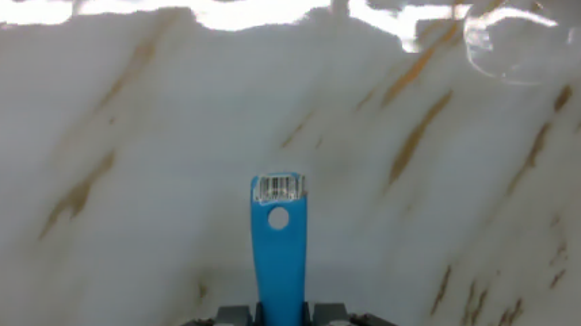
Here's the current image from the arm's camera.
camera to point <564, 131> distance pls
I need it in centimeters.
Approximately 34.7 cm.
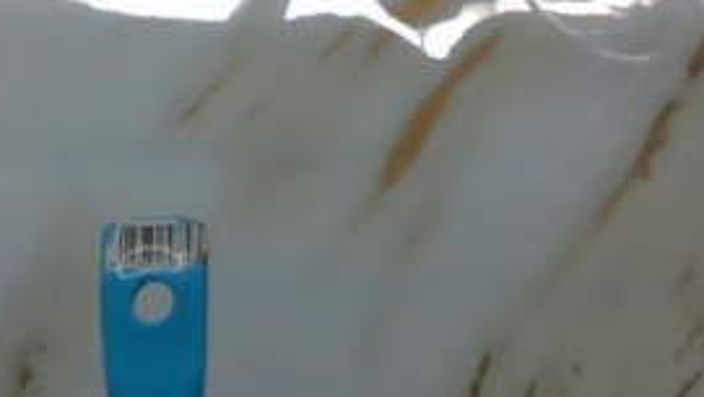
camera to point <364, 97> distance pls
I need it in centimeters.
Approximately 35.3 cm.
